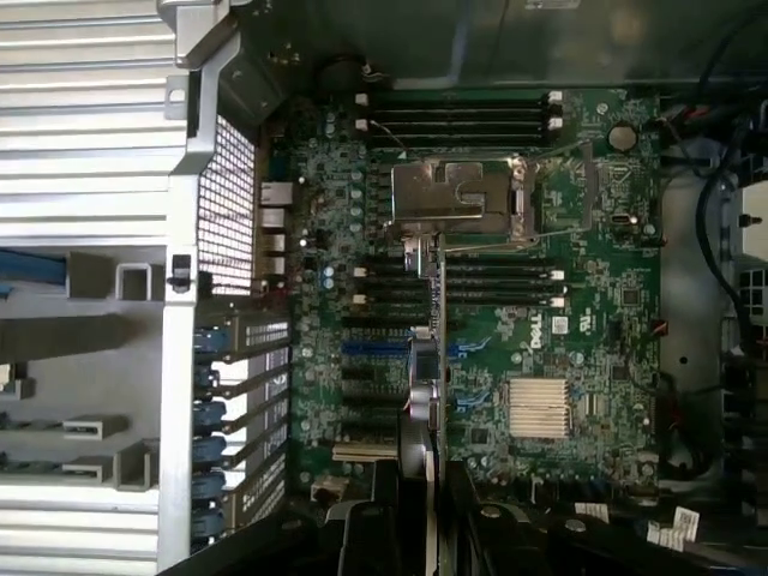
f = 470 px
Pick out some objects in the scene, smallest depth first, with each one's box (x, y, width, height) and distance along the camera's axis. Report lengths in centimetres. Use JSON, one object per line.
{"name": "black cable", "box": [312, 53, 55, 36], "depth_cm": 34.5}
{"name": "black cable", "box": [659, 425, 55, 56], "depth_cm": 34.6}
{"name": "silver heatsink", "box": [509, 378, 62, 61], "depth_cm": 35.2}
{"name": "black cable", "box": [624, 354, 52, 44], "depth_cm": 35.3}
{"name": "silver metal computer case", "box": [0, 0, 749, 576], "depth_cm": 40.2}

